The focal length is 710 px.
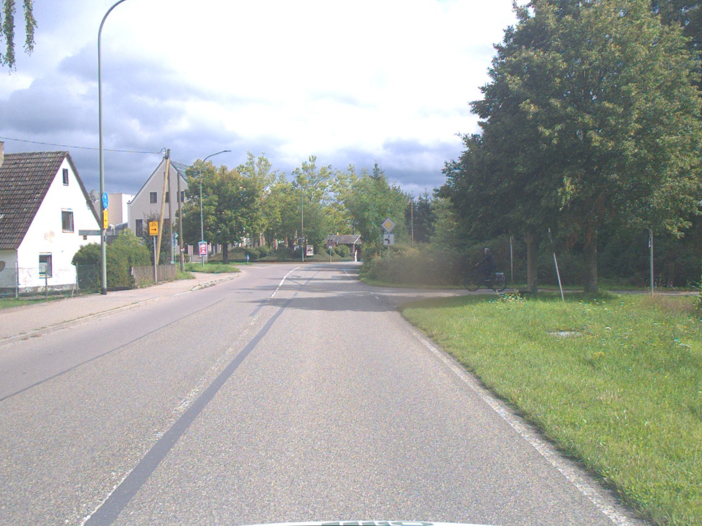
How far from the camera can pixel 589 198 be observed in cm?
2024

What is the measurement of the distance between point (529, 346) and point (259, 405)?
580cm

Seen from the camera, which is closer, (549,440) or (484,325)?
(549,440)

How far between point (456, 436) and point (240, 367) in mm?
4599

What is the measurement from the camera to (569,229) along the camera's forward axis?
2023 cm

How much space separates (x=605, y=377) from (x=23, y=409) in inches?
261

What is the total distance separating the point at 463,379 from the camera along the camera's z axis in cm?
894

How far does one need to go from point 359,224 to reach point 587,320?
101 feet

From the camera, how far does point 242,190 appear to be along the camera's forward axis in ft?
258

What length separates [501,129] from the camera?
841 inches

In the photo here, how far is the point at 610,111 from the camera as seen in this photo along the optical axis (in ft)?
62.4

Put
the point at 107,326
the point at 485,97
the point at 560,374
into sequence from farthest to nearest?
1. the point at 485,97
2. the point at 107,326
3. the point at 560,374

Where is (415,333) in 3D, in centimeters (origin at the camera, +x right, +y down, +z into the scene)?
(127, 134, 1408)

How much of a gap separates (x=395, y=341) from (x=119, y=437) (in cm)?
746

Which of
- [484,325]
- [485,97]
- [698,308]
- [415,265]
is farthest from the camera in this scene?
[415,265]

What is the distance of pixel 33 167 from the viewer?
39.3m

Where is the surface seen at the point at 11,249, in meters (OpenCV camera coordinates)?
(-17.06, -0.66, 35.36)

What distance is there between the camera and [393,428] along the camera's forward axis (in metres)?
6.41

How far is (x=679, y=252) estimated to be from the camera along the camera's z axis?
102ft

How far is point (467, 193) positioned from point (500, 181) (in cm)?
114

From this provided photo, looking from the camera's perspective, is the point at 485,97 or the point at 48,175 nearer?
the point at 485,97

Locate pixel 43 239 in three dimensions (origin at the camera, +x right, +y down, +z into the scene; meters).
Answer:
(-16.33, -1.17, 37.38)

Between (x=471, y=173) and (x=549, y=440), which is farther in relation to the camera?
(x=471, y=173)
